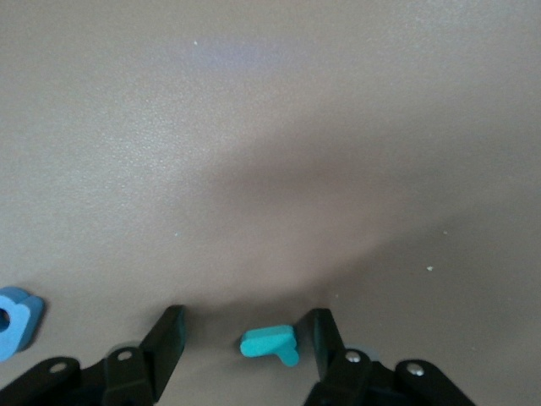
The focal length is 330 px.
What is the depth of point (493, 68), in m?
0.137
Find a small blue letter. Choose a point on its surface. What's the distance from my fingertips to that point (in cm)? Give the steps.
Where the fingertips would meet: pixel (251, 323), depth ≈ 16.4 cm
Small blue letter: pixel (15, 321), depth ≈ 14.4 cm
Ahead = object depth - fingertip depth = 14.4 - 16.4 = -2.0 cm
Right of the fingertips ≈ -10.3 cm
Down from the fingertips ≈ -0.8 cm
Distance = √(ahead² + right² + down²) = √((-2.0)² + (-10.3)² + (-0.8)²) = 10.5 cm
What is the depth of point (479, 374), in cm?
15.5
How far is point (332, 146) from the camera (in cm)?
14.2
